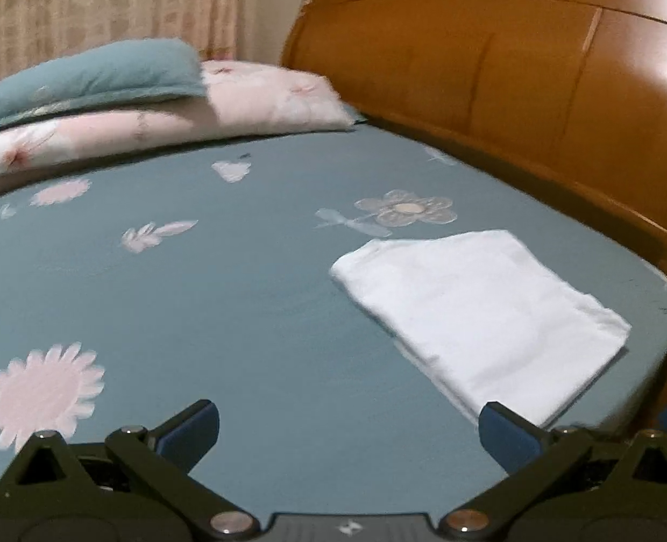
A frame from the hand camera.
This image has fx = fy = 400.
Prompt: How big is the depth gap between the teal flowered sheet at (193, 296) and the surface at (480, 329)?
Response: 2.6 inches

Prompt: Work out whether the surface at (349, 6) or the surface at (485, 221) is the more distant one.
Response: the surface at (349, 6)

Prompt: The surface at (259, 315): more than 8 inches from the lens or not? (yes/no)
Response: yes

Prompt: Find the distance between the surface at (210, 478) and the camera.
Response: 9.8 inches

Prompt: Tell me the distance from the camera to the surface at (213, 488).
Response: 9.6 inches

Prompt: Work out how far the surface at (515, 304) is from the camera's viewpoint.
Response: 15.6 inches

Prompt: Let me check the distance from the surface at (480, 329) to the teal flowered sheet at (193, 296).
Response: 12.0 inches

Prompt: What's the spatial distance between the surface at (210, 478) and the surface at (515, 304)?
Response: 13.2 inches

